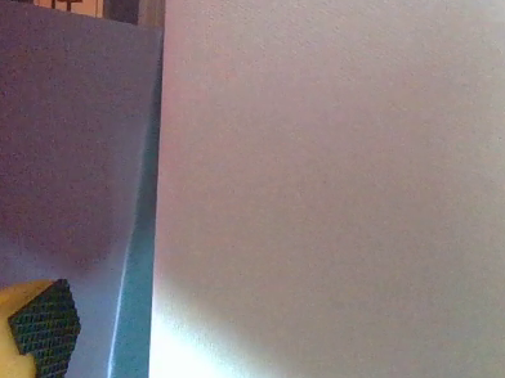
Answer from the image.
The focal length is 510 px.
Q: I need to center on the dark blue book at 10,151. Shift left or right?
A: Left, as far as I can tell.
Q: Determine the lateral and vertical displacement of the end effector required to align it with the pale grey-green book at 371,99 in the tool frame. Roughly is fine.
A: Go 1 cm to the right and 4 cm up.
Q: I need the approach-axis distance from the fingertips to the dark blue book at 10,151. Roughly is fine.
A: Close to 5 cm.
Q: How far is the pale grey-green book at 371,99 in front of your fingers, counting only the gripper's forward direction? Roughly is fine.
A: 1 cm ahead.
